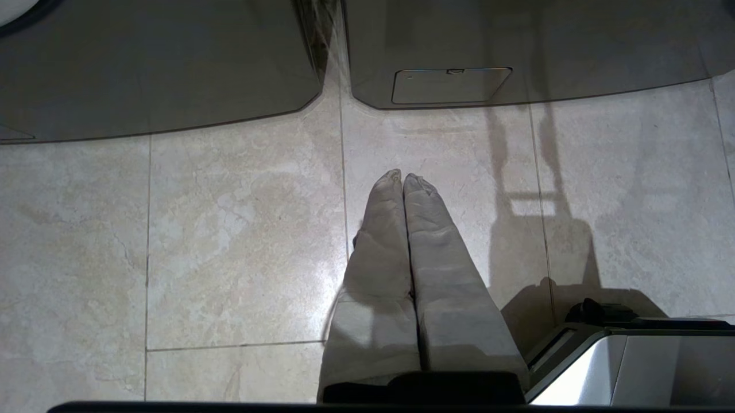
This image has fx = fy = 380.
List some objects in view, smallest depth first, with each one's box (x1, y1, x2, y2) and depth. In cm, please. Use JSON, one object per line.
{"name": "dark gray washing machine", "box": [0, 0, 323, 143], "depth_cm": 43.1}
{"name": "dark gray washing machine", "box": [343, 0, 735, 108], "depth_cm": 47.3}

